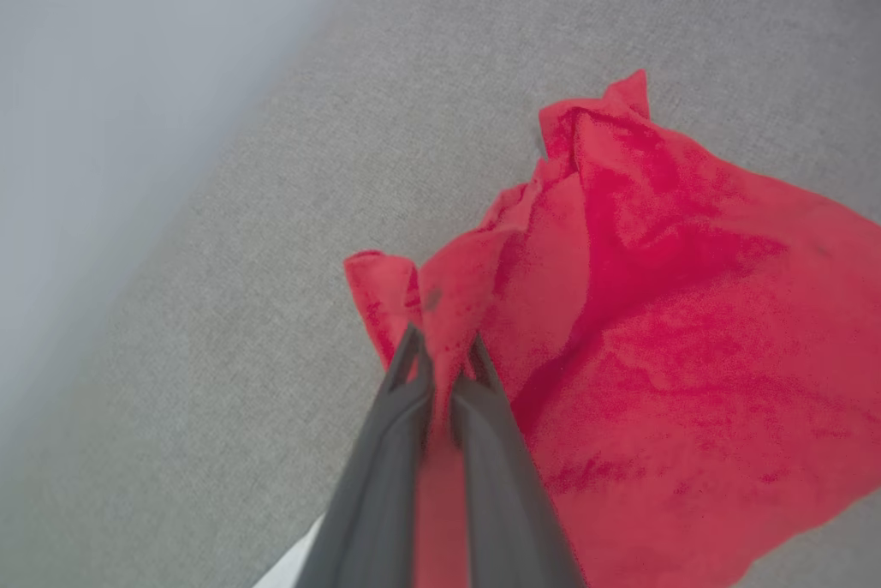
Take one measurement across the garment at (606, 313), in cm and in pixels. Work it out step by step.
Real size ≈ 22.3 cm
Edges: (522, 184), (764, 552)
Apparent size = √((764 - 522)² + (552 - 184)²) = 440 px
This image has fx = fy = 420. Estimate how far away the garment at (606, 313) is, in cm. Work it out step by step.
Distance = focal length × real size / apparent size = 420 × 22.3 / 440 = 21.3 cm
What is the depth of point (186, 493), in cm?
25.0
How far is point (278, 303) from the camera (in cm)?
26.7
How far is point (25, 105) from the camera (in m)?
0.319
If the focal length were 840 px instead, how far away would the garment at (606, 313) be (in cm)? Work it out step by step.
Distance = focal length × real size / apparent size = 840 × 22.3 / 440 = 42.6 cm
